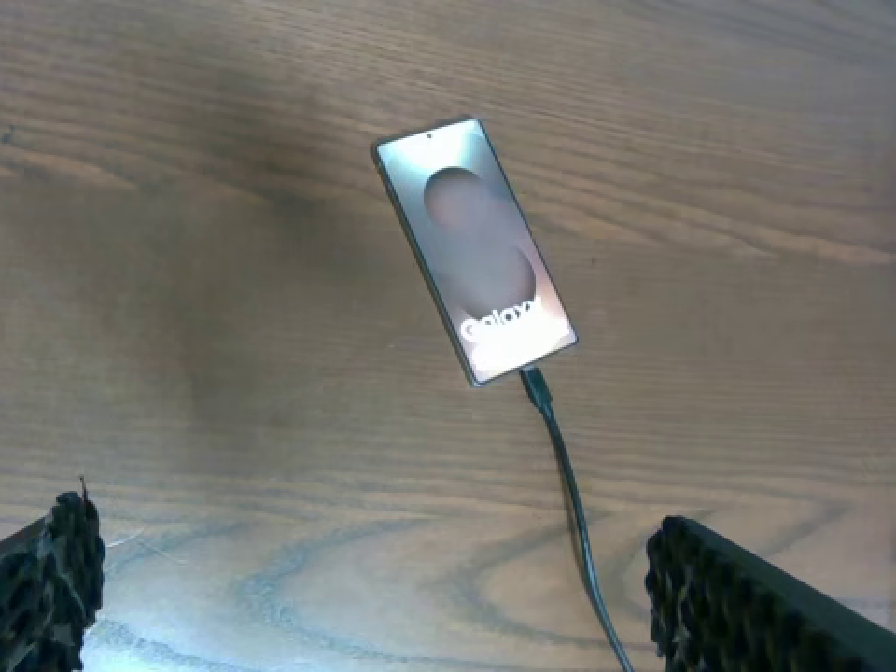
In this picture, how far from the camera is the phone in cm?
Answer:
37.8 cm.
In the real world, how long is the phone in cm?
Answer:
16.0 cm.
